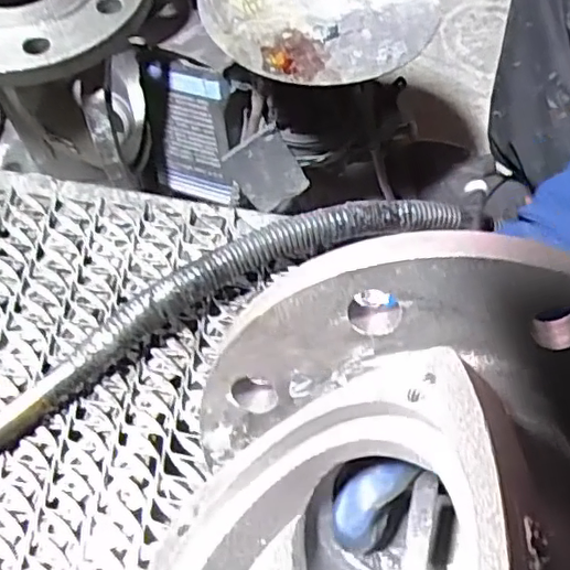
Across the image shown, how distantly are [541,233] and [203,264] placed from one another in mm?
187

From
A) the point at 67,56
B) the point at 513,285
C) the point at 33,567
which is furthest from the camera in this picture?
the point at 67,56

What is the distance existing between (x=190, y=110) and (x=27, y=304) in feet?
0.779

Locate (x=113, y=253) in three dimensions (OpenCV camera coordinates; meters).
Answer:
(-0.107, -0.020, 0.414)

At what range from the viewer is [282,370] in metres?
0.238

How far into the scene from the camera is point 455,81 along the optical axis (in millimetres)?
765

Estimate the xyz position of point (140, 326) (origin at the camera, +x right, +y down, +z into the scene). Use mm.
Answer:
(-79, 23, 362)

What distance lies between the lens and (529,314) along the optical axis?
208 millimetres

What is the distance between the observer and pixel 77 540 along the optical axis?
33.6 cm

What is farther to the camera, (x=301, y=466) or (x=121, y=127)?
(x=121, y=127)

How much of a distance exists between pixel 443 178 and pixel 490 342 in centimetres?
44.3

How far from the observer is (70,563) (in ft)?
1.088

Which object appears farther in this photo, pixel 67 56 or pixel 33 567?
pixel 67 56

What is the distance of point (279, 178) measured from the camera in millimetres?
556

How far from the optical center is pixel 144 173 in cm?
63.3

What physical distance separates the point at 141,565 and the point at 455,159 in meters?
0.491

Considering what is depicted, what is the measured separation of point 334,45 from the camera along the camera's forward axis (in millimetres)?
440

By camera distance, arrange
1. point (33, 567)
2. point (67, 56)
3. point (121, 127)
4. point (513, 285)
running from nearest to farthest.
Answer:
1. point (513, 285)
2. point (33, 567)
3. point (67, 56)
4. point (121, 127)

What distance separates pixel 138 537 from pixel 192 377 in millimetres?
90

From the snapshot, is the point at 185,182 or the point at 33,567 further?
the point at 185,182

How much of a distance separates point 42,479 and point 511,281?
27.3 centimetres

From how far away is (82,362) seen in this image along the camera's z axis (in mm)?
358

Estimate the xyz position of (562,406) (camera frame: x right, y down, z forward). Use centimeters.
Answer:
(9.8, 4.3, 22.0)
